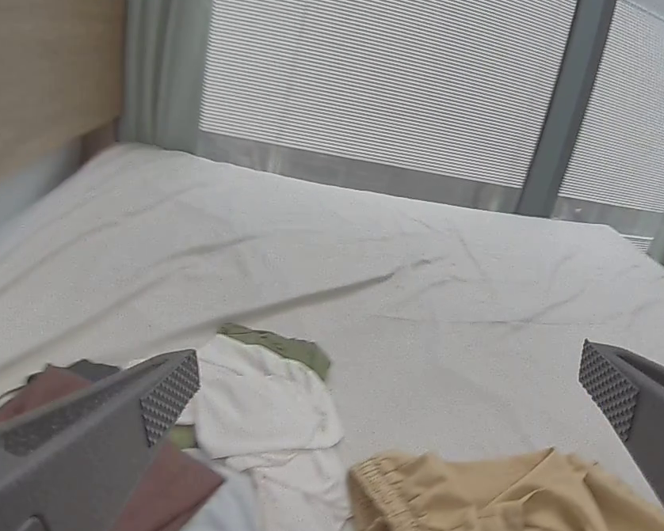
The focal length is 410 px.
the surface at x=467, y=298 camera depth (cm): 89.4
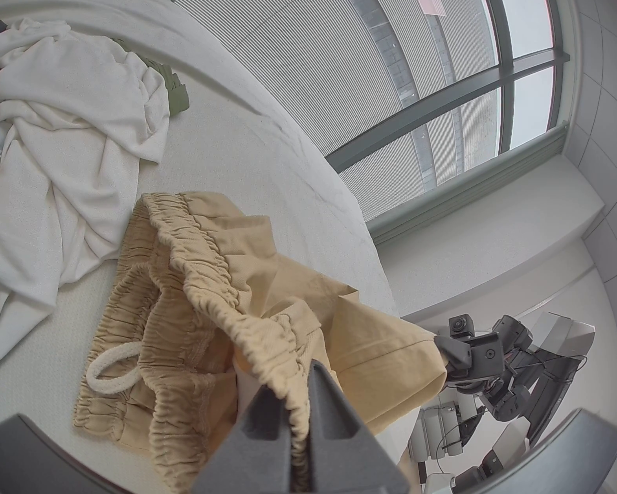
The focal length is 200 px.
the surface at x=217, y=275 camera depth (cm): 8.3
